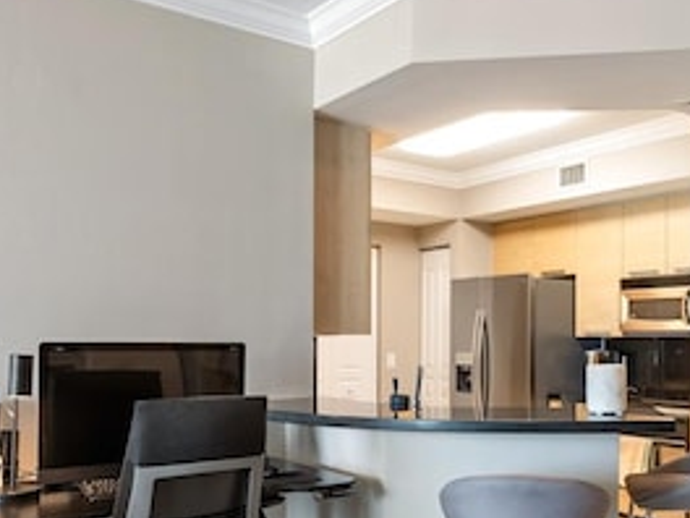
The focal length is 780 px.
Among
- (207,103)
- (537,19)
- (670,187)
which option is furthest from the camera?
(670,187)

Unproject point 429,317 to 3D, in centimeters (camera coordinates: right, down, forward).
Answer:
(78, 53, 686)

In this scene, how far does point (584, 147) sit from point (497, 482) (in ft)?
11.6

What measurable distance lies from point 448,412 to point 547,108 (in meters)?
1.39

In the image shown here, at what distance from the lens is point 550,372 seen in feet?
17.7

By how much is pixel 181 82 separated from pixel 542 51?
1.42 metres

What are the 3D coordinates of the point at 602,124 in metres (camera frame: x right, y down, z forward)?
(1.60, -0.83, 4.75)

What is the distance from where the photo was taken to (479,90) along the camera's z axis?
320 centimetres

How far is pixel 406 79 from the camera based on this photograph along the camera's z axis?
312 cm

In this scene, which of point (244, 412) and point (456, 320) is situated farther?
point (456, 320)

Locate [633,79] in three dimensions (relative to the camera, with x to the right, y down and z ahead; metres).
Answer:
(1.11, -0.68, 2.92)

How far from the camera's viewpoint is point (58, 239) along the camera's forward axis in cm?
301

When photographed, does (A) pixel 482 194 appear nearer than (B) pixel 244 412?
No

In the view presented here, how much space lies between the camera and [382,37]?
10.3 feet

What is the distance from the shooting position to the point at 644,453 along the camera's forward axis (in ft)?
15.1

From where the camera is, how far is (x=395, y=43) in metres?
3.03

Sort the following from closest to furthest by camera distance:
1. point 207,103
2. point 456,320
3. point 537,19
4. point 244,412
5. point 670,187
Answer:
point 244,412 < point 537,19 < point 207,103 < point 670,187 < point 456,320

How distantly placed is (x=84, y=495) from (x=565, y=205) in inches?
158

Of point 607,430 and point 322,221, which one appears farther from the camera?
point 322,221

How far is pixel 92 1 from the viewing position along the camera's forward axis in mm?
3162

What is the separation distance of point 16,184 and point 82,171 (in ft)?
0.72

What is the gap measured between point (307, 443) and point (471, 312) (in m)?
2.96

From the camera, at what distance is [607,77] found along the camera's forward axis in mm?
2909
